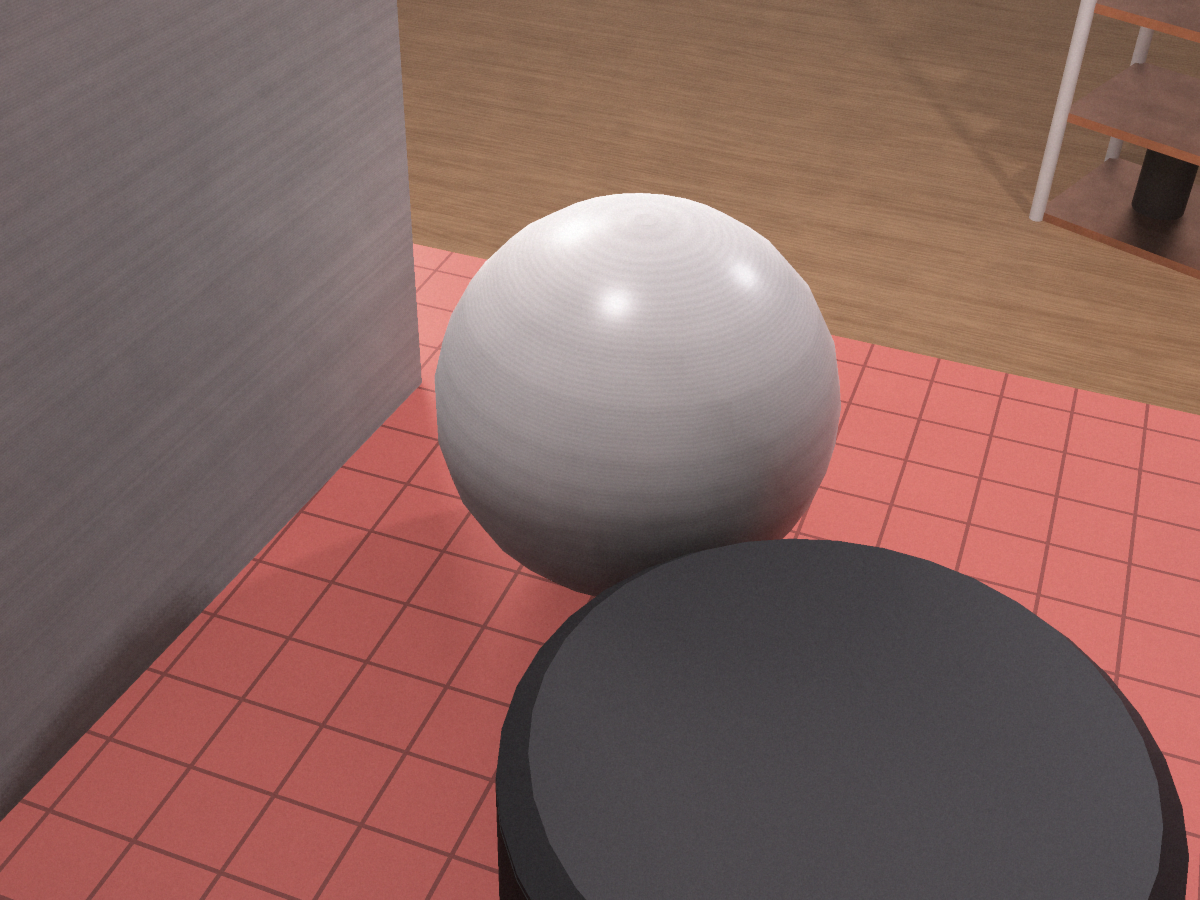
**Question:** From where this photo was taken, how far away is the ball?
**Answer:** 200 mm

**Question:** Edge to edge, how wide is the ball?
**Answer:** 63 mm

